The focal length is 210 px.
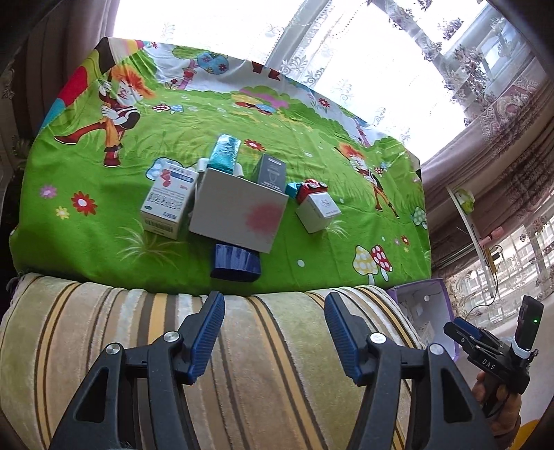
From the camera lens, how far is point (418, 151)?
876 millimetres

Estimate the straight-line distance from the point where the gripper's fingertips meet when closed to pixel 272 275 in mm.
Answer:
115

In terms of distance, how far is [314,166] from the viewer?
40.6 centimetres

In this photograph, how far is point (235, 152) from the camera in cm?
24.4

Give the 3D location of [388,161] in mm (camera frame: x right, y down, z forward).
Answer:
(370, -251, 581)

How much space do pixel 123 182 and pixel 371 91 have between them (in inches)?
34.10

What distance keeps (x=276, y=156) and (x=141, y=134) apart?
9.35 inches

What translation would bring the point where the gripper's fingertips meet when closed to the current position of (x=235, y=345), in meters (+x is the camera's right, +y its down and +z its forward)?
(-0.025, 0.038, 0.002)

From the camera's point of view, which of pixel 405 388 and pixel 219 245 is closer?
pixel 405 388

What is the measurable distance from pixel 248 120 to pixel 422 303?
2.215ft

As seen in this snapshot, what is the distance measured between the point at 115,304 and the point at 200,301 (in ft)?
0.24

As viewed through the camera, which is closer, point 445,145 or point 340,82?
point 340,82

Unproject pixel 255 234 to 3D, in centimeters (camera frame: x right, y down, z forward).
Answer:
(-1.8, -0.5, 21.8)

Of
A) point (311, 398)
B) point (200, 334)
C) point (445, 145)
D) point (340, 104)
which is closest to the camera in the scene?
point (200, 334)

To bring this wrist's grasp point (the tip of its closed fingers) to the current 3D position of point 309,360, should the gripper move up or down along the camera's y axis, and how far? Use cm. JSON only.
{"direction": "down", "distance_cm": 5.3}

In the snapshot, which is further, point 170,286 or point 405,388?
point 170,286

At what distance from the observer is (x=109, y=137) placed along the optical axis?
0.22 metres

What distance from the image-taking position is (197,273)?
207 millimetres

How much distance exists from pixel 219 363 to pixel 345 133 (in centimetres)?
70.4

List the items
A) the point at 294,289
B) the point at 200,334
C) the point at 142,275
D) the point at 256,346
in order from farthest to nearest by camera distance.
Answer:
the point at 294,289
the point at 142,275
the point at 256,346
the point at 200,334

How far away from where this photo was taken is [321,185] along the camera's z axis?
31.7 cm

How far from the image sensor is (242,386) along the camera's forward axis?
0.355 ft

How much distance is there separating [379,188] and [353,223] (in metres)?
0.24

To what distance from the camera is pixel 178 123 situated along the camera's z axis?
30.4 cm

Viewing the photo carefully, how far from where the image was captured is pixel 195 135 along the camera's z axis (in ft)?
1.00

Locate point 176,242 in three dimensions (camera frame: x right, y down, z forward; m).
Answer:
(-0.103, 0.004, 0.211)

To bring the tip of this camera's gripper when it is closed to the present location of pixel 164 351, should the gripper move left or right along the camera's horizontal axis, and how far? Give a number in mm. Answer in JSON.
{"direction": "left", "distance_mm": 40}
